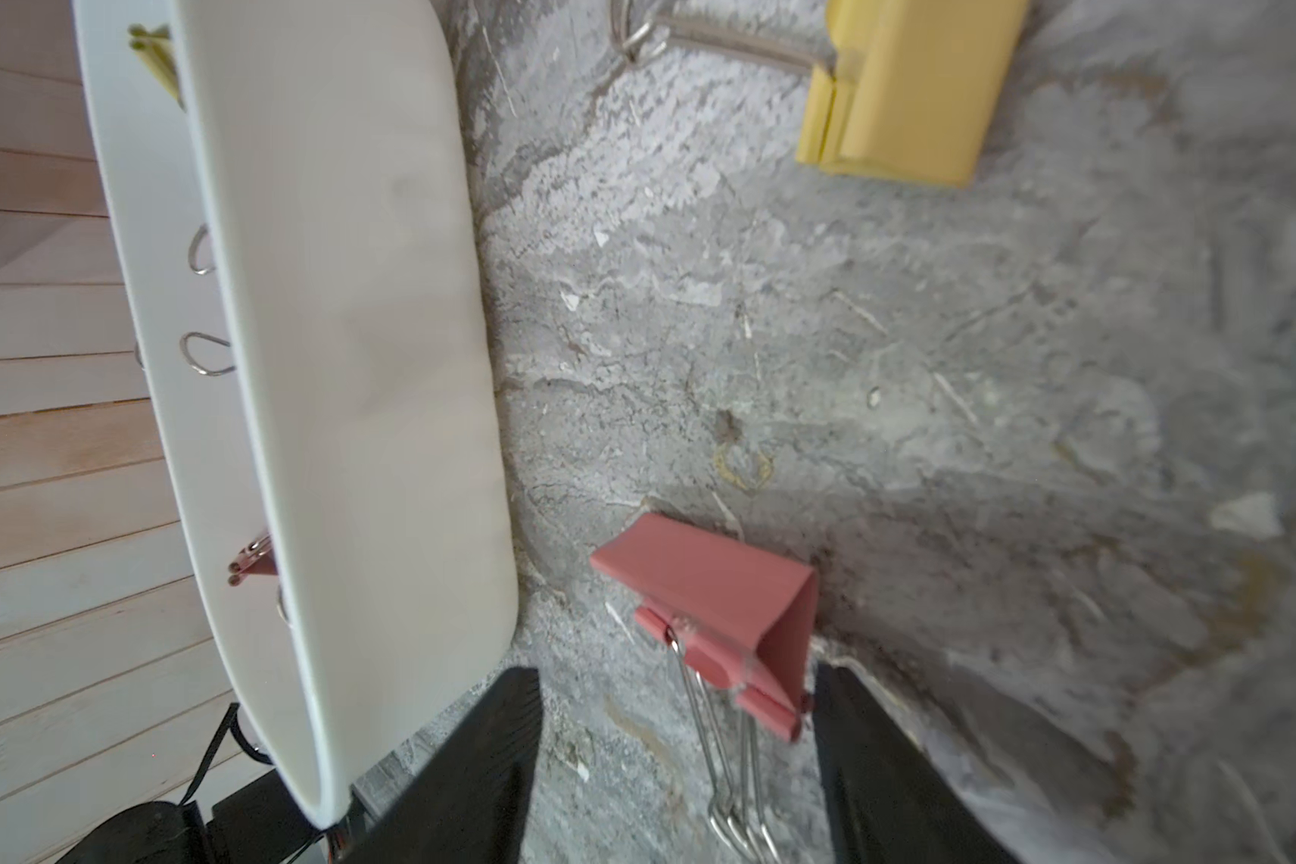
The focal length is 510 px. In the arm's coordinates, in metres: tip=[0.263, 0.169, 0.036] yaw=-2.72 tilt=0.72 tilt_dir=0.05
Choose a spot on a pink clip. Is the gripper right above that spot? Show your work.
Pink clip: pixel (713, 609)
Where the gripper would land: (762, 617)
Gap right in the image ≈ 0.003 m
Gap up in the image ≈ 0.015 m
Image right, in the arm's axes = (cos(yaw), sin(yaw)) = (cos(-2.72), sin(-2.72)) = (-0.912, -0.409)
Image up, in the arm's axes = (-sin(yaw), cos(yaw)) = (0.409, -0.912)
Move = gap right * image right + gap up * image up = 0.003 * (-0.912, -0.409) + 0.015 * (0.409, -0.912) = (0.003, -0.015) m
Target = tip + move = (0.263, 0.169) + (0.003, -0.015) = (0.266, 0.154) m
Length of the move = sqrt(0.003^2 + (-0.015)^2) = 0.015 m
Lined up (within 0.02 m)? 0.015 < 0.02, so yes
